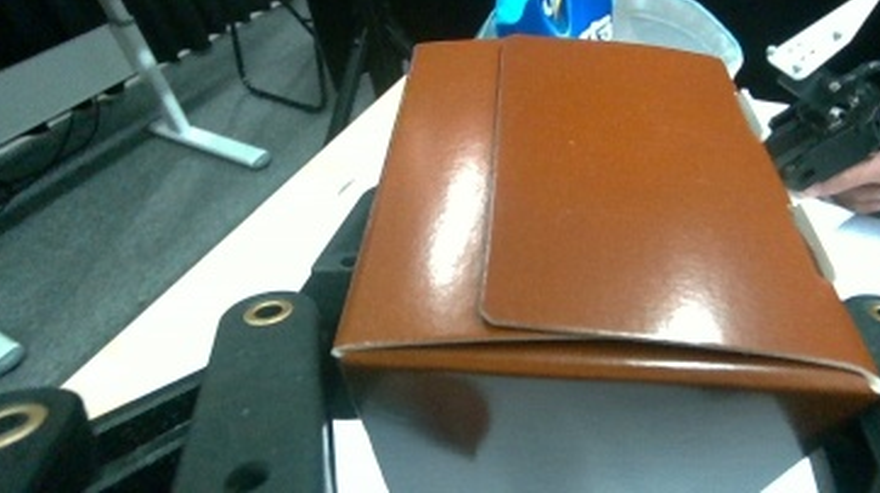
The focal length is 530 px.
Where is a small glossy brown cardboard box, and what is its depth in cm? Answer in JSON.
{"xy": [599, 341], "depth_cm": 6.2}
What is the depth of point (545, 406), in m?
0.067
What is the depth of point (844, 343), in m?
0.062
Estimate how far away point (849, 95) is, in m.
0.353
